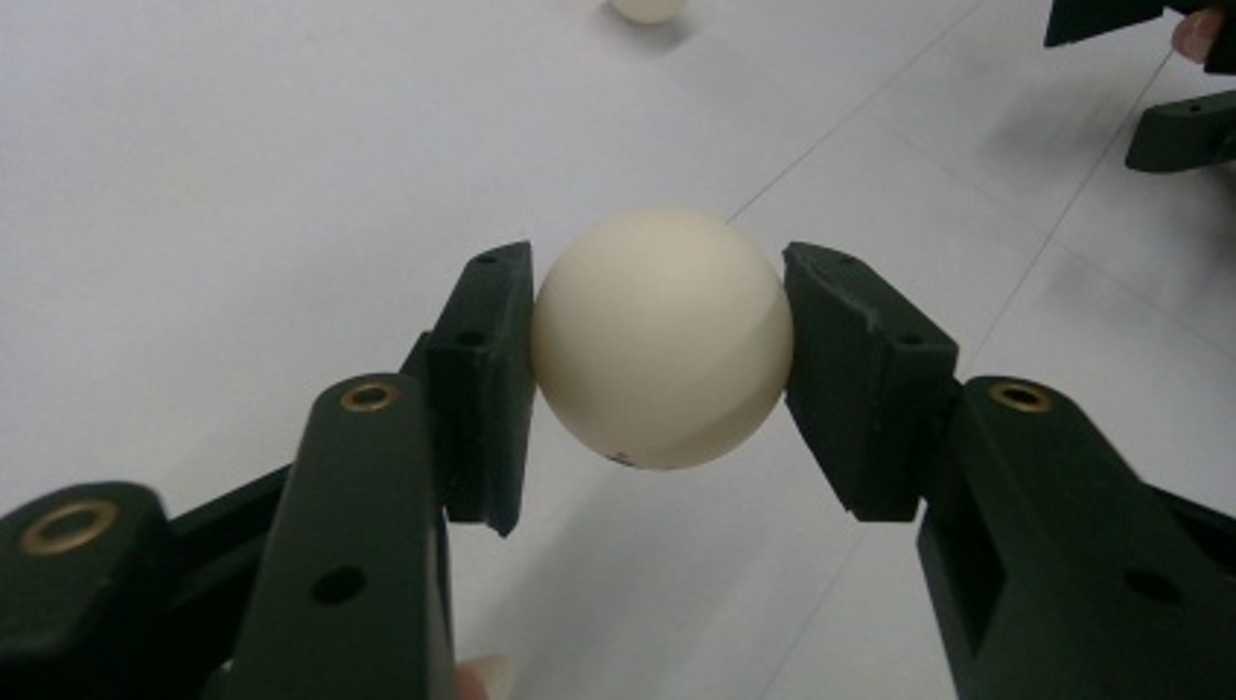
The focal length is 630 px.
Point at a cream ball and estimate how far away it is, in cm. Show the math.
Location: (663, 333)
Edge pixels: (661, 211), (661, 468)
Apparent size = 468 - 211 = 257 px
True size ≈ 4.3 cm
Distance = focal length · true size / apparent size = 630 · 4.3 / 257 = 10.5 cm
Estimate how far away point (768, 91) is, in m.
0.265
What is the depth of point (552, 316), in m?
0.103
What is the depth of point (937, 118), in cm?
27.8
